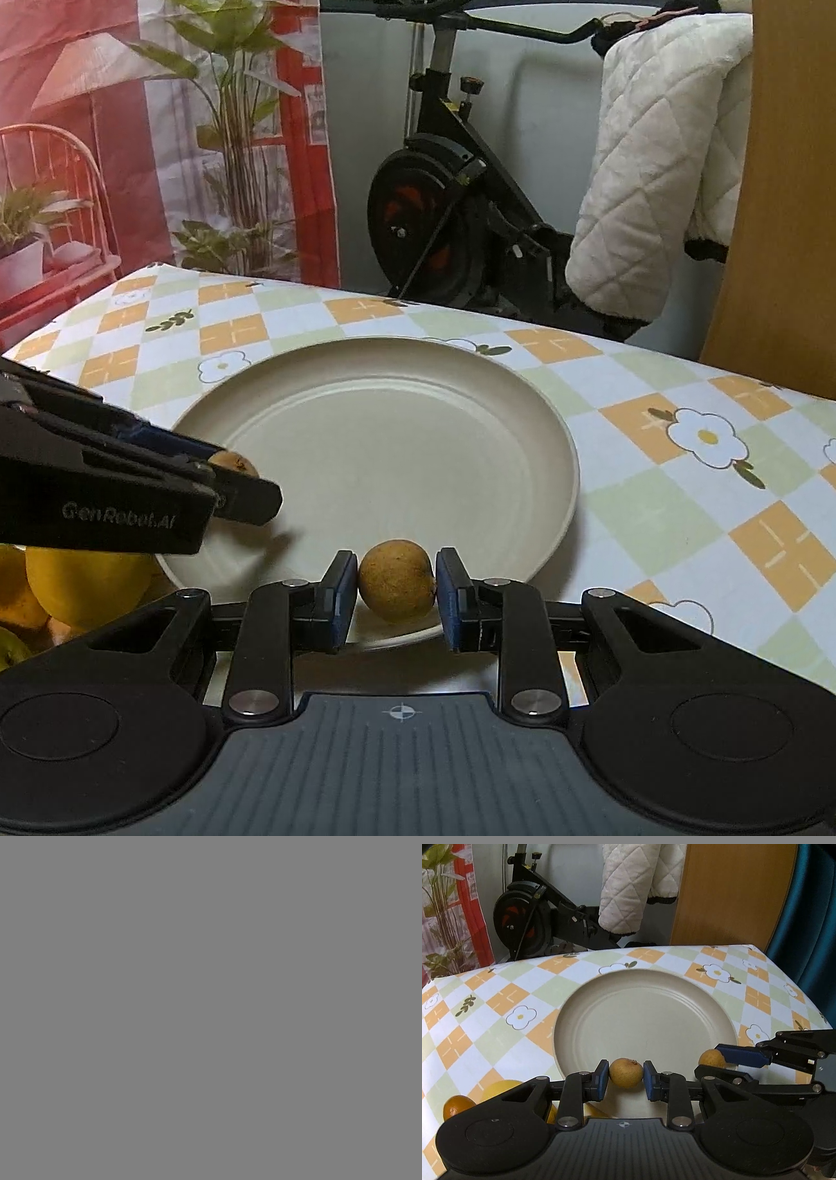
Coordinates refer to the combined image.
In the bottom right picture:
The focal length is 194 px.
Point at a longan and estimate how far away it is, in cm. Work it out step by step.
Pixel: (625, 1072)
Edges: (622, 1088), (628, 1058)
Size in pixels = √((628 - 622)² + (1088 - 1058)²) = 31 px
Actual size ≈ 2.3 cm
Distance = focal length · actual size / size in pixels = 194 · 2.3 / 31 = 14.4 cm
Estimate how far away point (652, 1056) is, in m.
0.197
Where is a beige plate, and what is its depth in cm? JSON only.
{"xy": [644, 1009], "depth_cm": 23.5}
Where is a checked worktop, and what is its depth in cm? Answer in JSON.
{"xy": [499, 1004], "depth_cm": 23.7}
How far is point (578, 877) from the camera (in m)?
0.921
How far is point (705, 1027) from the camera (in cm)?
21.9
